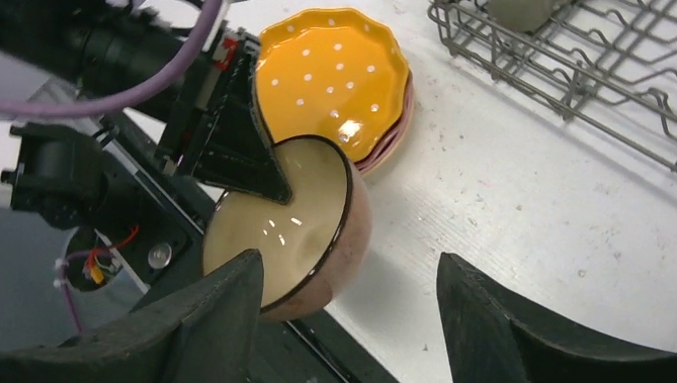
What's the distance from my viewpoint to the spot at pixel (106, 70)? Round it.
~10 inches
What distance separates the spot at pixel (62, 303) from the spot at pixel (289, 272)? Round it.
~14 inches
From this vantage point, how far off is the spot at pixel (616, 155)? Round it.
~16 inches
